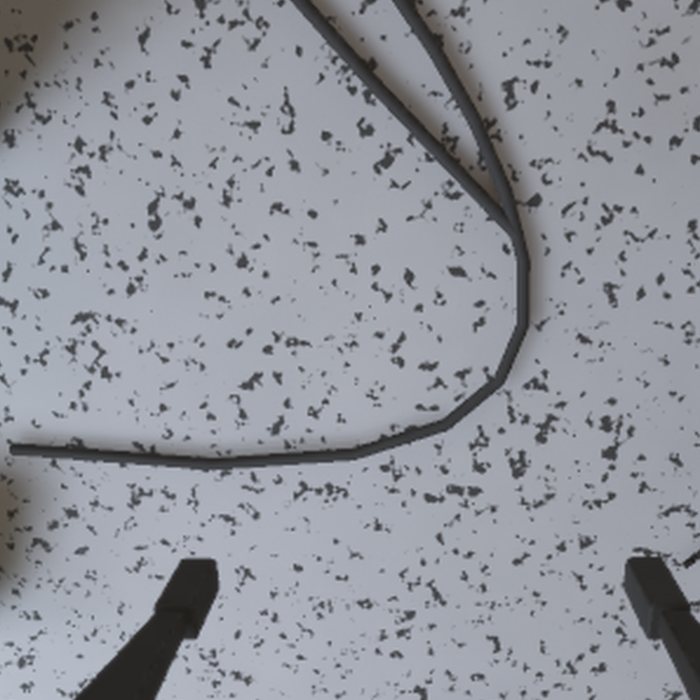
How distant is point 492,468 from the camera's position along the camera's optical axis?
24.7 cm

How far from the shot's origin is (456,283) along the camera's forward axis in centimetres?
23.7

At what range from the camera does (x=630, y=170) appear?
0.224m

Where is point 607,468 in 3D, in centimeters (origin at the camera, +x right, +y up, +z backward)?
(8.5, -3.9, -24.2)

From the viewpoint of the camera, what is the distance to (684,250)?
0.226m

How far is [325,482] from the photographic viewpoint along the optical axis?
0.839 ft

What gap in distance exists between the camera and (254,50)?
23.3 centimetres

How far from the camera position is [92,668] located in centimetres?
28.2

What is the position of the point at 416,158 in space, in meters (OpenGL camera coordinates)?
(0.021, 0.057, -0.232)

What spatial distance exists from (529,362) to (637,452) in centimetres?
4.7

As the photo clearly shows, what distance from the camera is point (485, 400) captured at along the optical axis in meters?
0.240

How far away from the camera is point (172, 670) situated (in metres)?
0.278

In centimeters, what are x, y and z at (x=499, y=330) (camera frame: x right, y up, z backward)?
(4.7, 0.6, -23.8)
